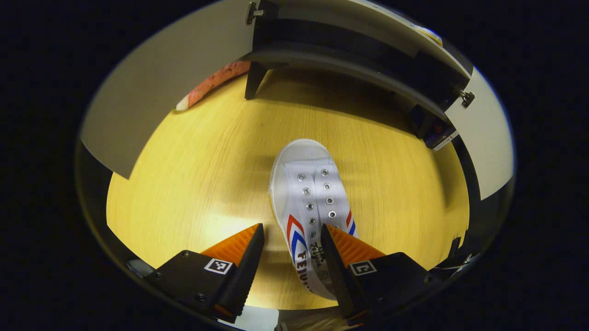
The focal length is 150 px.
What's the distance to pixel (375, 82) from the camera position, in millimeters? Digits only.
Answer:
158
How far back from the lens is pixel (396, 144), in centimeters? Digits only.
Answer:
24.3
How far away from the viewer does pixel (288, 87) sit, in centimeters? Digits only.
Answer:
27.2
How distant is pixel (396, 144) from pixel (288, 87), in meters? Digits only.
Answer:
0.264
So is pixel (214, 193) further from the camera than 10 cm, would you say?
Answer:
Yes
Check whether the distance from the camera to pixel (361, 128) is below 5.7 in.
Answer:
No
